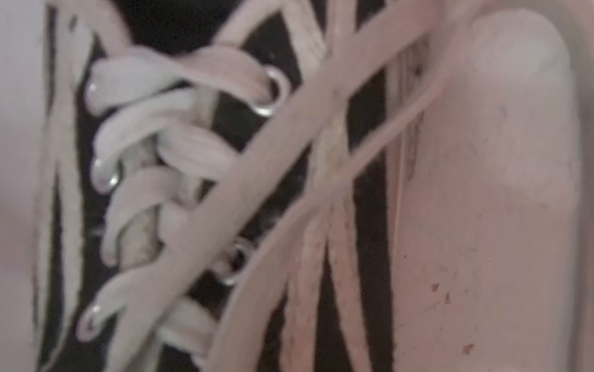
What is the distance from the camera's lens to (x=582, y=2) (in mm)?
111

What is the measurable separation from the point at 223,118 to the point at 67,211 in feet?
0.14

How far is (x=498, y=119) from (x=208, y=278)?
8.7 centimetres

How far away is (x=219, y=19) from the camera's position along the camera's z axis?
0.10 metres

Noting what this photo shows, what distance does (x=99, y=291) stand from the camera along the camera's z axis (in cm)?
9.8

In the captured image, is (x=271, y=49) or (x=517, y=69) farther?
(x=517, y=69)

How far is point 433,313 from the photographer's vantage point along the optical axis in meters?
0.13

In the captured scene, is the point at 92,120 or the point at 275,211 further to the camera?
the point at 92,120

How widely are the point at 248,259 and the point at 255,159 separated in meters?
0.02

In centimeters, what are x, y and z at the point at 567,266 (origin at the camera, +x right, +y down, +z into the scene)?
(7.8, 2.1, 11.1)

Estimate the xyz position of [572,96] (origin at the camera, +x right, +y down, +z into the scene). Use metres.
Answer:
(0.076, -0.024, 0.112)

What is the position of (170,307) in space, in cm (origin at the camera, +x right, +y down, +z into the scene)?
(-2.3, 2.2, 8.8)

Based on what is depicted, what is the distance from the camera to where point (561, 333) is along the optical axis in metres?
0.11

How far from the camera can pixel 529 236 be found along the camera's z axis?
115 millimetres

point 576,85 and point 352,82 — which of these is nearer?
point 352,82

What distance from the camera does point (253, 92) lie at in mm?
90

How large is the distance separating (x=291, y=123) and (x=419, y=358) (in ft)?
0.27

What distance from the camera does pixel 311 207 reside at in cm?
8.4

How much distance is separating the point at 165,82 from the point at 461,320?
0.10 m

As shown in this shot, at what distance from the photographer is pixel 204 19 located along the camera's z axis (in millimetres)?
99
